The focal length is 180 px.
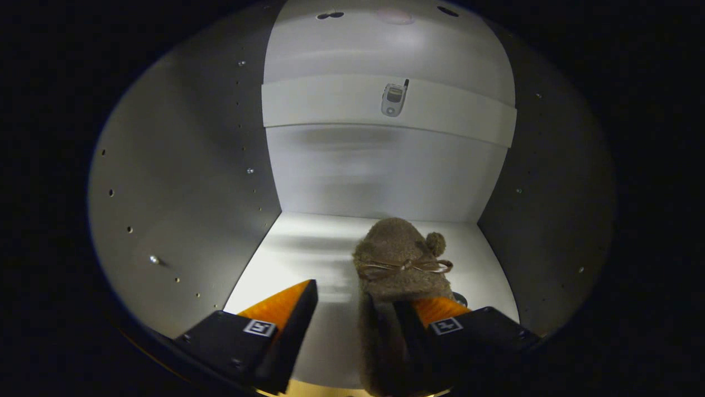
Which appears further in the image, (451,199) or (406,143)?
(451,199)

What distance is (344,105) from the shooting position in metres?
0.176

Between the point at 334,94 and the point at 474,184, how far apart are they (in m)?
0.220

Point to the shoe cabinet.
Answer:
[178,181]

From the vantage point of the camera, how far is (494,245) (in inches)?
7.66

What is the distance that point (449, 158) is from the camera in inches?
7.77

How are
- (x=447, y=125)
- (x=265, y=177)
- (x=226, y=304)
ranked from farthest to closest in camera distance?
(x=265, y=177), (x=447, y=125), (x=226, y=304)

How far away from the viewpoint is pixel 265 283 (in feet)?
0.512

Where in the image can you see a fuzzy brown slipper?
(398, 264)

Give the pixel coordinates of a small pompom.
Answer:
[436, 242]

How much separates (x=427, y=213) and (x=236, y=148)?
0.263m

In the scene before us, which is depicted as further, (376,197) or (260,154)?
(376,197)

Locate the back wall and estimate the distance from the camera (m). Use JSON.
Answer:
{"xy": [379, 176], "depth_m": 0.223}

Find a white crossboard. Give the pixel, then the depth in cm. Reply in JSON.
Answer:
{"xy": [329, 103], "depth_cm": 17.6}

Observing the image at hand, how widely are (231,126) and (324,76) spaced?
0.115m

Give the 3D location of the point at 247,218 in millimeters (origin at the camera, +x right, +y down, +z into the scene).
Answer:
(-123, 26, 188)

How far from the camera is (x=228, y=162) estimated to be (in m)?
0.151

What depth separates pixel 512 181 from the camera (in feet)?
0.557

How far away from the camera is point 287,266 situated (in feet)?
0.595

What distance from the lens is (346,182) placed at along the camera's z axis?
23.2cm

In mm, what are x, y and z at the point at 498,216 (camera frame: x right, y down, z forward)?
(205, 26, 196)

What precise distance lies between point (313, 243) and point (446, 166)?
0.651ft
